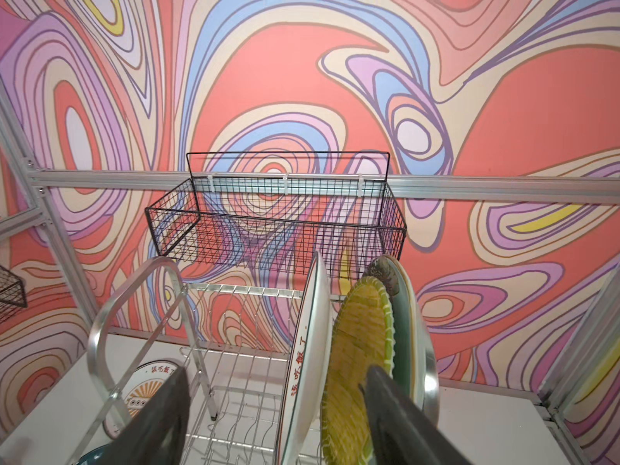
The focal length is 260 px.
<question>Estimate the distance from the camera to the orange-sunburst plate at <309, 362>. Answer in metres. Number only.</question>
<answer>0.197</answer>
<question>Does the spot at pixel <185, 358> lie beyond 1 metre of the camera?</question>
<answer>No.</answer>
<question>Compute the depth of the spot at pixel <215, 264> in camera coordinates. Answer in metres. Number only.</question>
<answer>0.629</answer>
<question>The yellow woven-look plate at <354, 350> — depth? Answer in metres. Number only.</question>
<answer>0.313</answer>
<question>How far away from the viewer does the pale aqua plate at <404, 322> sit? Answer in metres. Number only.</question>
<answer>0.209</answer>
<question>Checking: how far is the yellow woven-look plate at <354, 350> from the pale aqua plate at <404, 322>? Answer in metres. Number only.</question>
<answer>0.124</answer>
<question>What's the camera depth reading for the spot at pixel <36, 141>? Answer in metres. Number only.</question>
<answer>0.516</answer>
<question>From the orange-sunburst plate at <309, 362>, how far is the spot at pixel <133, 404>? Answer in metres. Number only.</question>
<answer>0.603</answer>
